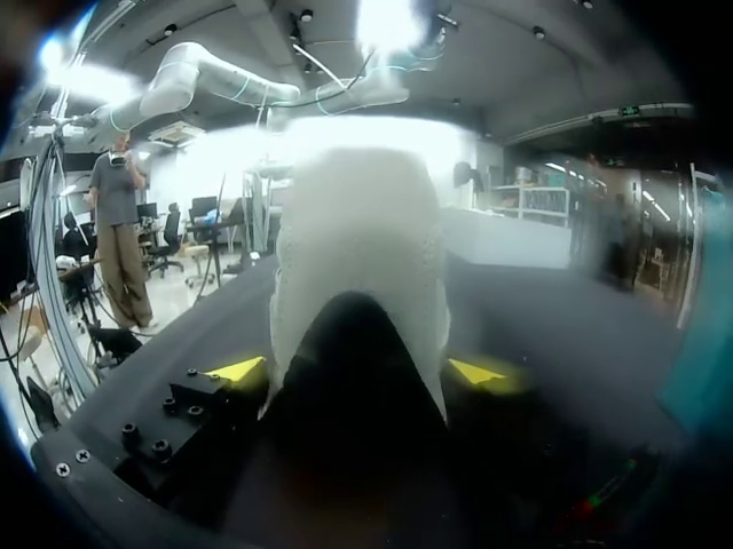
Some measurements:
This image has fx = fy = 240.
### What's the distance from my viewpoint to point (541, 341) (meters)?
0.159

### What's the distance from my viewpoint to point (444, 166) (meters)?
4.367

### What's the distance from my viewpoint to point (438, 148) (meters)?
4.244

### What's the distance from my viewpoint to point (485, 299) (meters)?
0.256

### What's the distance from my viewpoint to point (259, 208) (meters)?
2.061

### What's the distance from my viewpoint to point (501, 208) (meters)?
4.176

